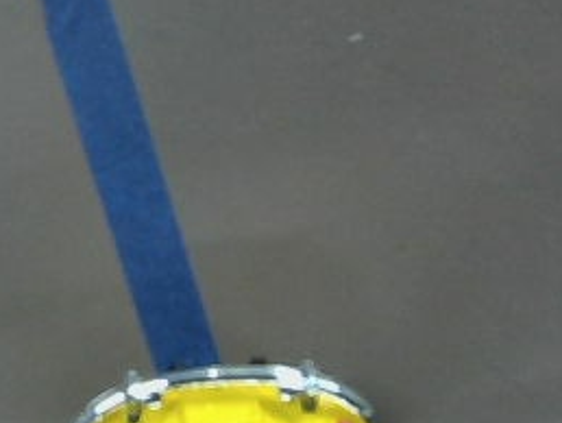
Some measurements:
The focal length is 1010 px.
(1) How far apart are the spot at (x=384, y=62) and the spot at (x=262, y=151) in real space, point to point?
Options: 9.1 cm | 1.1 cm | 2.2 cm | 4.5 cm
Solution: 2.2 cm
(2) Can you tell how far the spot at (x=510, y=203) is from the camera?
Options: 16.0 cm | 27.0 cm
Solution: 16.0 cm
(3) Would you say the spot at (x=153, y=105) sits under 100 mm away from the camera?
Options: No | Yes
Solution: No
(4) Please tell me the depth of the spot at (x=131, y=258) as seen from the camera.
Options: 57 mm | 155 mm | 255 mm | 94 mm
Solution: 155 mm
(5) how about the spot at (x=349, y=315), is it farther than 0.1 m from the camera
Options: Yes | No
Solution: Yes
